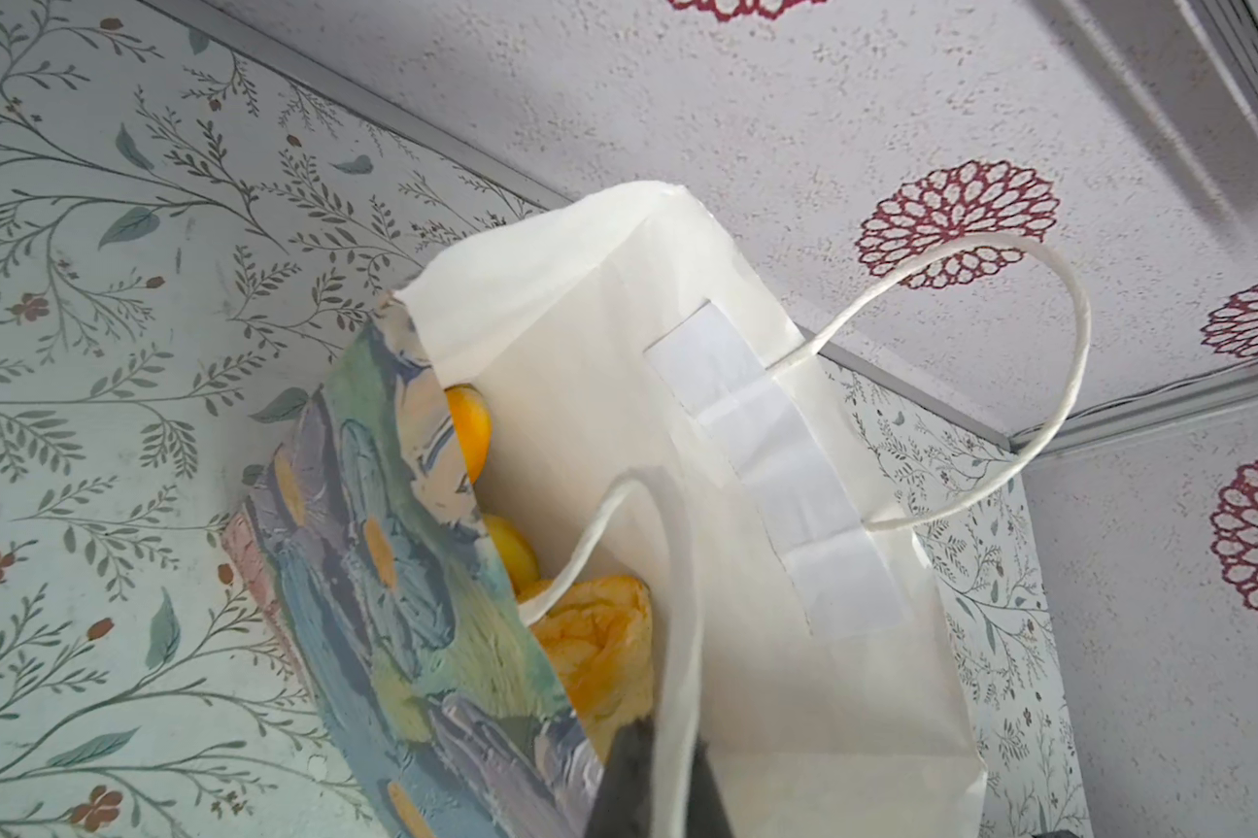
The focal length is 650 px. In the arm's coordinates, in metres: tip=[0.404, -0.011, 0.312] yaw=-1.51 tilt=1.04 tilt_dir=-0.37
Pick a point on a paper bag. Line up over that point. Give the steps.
Paper bag: pixel (402, 617)
Spot straight below the gripper: (285, 731)
Offset right in the picture ≈ -0.006 m, ignoring height (the point only appears right of the landing spot because of the viewpoint)
Offset up in the picture ≈ 0.030 m
Picture right, in the arm's axes = (cos(yaw), sin(yaw)) = (cos(-1.51), sin(-1.51)) = (0.061, -0.998)
Picture up, in the arm's axes = (-sin(yaw), cos(yaw)) = (0.998, 0.061)
Move = offset right × picture right + offset up × picture up = -0.006 × (0.061, -0.998) + 0.030 × (0.998, 0.061) = (0.030, 0.008) m
Goal = tip + move = (0.404, -0.011) + (0.030, 0.008) = (0.434, -0.003) m
Length of the move = √(0.030² + 0.008²) = 0.031 m
Lined up before the move (within 0.02 m)? 0.031 ≥ 0.02, so no
